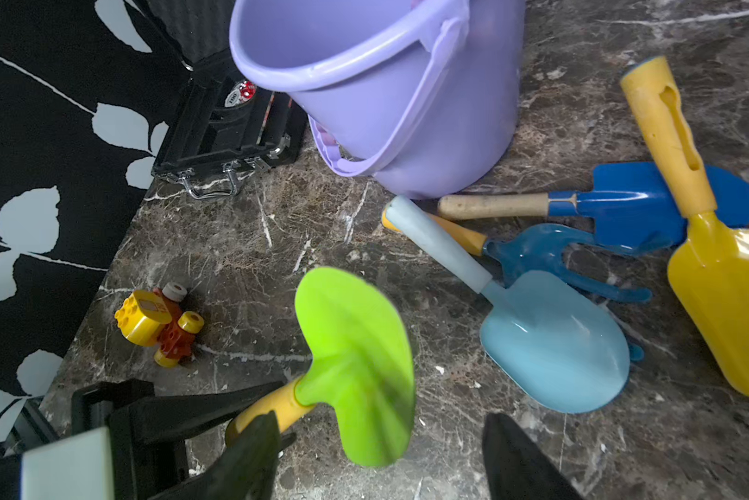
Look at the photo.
My fingers vs the light blue spade at <553, 338>: how far apart, left to right?
A: right: 125 millimetres
B: left: 125 millimetres
A
My fingers vs the blue rake at <542, 250>: how far apart, left to right?
A: right: 128 millimetres
B: left: 128 millimetres
A
My fingers vs the wooden handle at <506, 206>: how far apart, left to right?
A: right: 106 millimetres
B: left: 106 millimetres
A
Distance the end effector must still advance to draw even with the blue rake at <542, 250>?
A: 157 millimetres
B: 316 millimetres
C: 448 millimetres
D: 223 millimetres
A
If the gripper moves 210 millimetres in the direction it points, is it still short of the light blue spade at <553, 338>, or not?
A: No
B: Yes
A
How far must the end effector move forward until its tips are level with the wooden handle at <506, 206>?
A: 54 millimetres
B: 185 millimetres
C: 99 millimetres
B
